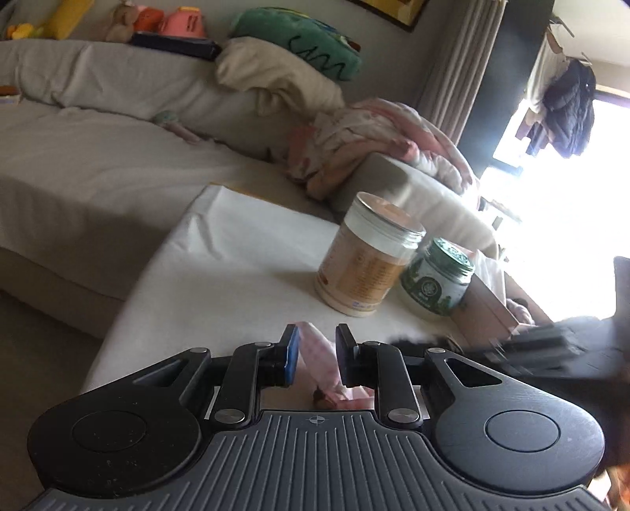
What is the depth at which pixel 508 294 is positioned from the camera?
477mm

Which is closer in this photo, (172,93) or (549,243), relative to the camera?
(172,93)

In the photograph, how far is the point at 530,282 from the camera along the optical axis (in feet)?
7.036

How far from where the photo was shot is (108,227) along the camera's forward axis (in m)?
0.410

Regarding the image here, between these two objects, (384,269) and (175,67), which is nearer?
(384,269)

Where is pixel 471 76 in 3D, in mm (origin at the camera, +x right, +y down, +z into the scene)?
(540, -644, 776)

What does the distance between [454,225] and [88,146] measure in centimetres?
81.2

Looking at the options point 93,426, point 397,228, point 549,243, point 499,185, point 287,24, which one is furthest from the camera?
point 499,185

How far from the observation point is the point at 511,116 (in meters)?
0.954

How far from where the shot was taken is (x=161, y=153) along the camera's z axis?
1.993 feet

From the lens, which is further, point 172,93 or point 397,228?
point 172,93

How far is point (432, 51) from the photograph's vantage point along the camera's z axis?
3.327 feet

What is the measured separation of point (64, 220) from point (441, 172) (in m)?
0.815

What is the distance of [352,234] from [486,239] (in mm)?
416

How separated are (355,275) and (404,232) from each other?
0.193ft

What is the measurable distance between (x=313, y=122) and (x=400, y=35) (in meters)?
0.680

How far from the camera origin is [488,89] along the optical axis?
2.886ft

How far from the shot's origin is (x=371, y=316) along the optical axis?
30.1 centimetres

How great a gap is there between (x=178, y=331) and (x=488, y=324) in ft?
1.107

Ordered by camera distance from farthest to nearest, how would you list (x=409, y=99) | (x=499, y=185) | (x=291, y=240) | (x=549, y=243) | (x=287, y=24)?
1. (x=499, y=185)
2. (x=549, y=243)
3. (x=409, y=99)
4. (x=287, y=24)
5. (x=291, y=240)

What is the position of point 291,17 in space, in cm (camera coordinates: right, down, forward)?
(-8.8, -85.2, 77.1)

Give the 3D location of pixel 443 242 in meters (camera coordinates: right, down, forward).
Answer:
(0.163, -0.024, 0.355)

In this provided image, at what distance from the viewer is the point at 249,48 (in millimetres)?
765
